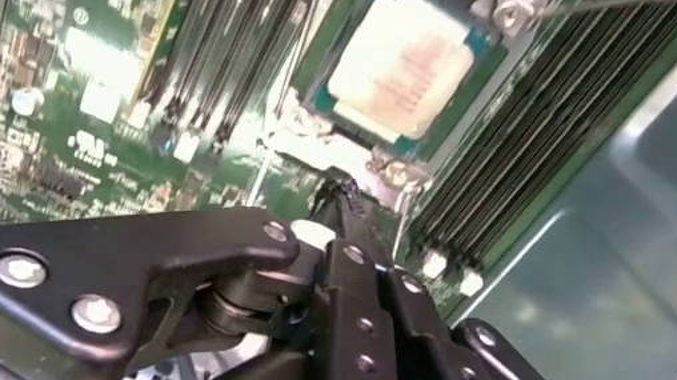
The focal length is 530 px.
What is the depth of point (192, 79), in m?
0.20
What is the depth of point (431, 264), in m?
0.23
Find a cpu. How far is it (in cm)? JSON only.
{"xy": [400, 72], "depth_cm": 19.5}
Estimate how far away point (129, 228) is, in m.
0.09
